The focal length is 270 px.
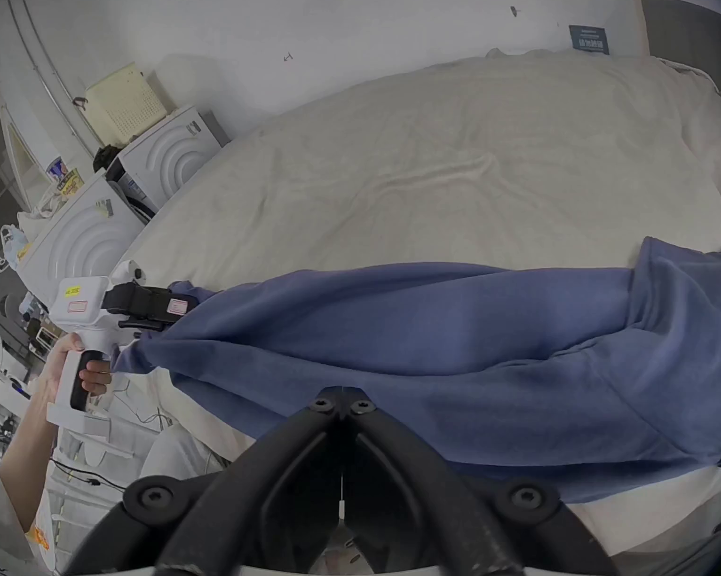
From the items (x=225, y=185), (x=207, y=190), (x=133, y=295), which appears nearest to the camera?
(x=133, y=295)

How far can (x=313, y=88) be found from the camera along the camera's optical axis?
3.247 feet

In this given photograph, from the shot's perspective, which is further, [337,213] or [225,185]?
[225,185]

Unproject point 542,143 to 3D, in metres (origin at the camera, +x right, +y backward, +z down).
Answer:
(0.226, -0.245, -0.170)

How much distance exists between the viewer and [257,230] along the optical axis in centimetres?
35.5

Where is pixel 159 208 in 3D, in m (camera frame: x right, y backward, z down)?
(-0.917, -0.955, -0.357)

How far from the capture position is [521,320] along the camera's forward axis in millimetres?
140

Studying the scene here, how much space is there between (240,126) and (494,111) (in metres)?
1.452

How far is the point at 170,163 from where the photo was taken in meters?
0.974

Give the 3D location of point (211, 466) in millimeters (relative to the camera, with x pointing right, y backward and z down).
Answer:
(-179, -251, 227)

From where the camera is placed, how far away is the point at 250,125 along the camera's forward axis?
4.053 feet

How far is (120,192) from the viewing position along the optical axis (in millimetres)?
796

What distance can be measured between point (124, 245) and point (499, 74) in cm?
141.1

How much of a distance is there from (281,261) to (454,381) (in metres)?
0.224

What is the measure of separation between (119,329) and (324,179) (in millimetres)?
343

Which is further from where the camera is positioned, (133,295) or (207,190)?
(207,190)

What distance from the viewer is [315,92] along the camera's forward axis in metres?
1.004

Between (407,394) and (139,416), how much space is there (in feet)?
4.635

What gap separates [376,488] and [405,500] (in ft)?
0.068

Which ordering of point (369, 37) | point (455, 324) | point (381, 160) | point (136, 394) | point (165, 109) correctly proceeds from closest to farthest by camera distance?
point (455, 324), point (381, 160), point (369, 37), point (136, 394), point (165, 109)

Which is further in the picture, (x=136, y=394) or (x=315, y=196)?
(x=136, y=394)

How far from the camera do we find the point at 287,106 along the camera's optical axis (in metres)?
1.093

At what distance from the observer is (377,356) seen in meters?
0.169
